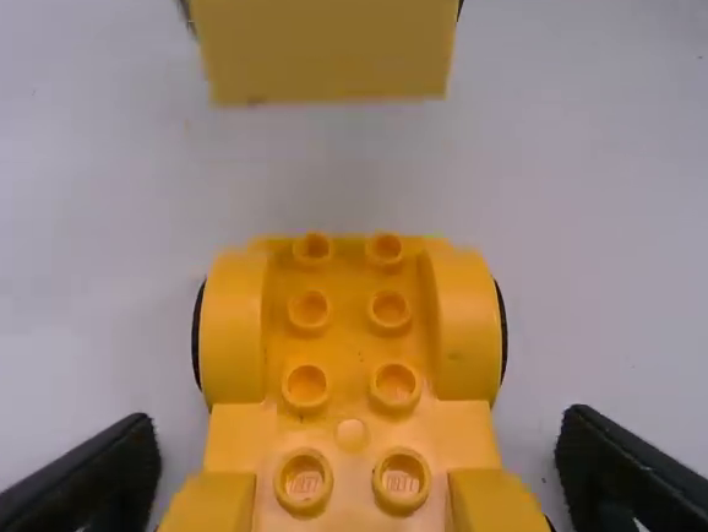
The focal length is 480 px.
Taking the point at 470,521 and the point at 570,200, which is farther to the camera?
the point at 570,200

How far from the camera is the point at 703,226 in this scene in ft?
0.489

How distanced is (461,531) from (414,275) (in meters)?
0.051

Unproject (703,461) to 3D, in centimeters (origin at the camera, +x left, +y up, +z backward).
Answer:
(-7.7, -4.3, -10.4)

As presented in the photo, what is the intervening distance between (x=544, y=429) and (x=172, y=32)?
22.4 cm

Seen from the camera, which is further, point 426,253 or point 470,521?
point 426,253

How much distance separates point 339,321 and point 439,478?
3.5 centimetres

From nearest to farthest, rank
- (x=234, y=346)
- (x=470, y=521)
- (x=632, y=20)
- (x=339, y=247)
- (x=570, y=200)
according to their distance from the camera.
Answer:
1. (x=470, y=521)
2. (x=234, y=346)
3. (x=339, y=247)
4. (x=570, y=200)
5. (x=632, y=20)

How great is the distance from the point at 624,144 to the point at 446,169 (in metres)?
0.070

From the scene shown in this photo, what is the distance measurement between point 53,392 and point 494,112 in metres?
0.170

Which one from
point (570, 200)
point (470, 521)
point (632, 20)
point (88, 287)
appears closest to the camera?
point (470, 521)

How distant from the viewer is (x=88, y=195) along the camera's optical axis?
0.153m

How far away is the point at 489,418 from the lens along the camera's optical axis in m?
0.086

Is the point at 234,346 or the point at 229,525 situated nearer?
the point at 229,525

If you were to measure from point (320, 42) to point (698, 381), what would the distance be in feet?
0.394

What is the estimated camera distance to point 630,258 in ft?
0.460

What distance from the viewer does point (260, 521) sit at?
0.076 meters

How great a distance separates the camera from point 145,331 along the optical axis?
0.400 ft

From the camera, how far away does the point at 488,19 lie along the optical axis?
0.771 feet

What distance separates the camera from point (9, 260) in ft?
0.445

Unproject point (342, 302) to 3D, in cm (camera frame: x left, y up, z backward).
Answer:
(0.2, -0.8, -10.2)

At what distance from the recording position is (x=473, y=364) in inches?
3.43

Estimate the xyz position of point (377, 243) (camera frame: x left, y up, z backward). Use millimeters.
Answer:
(-5, 5, -108)
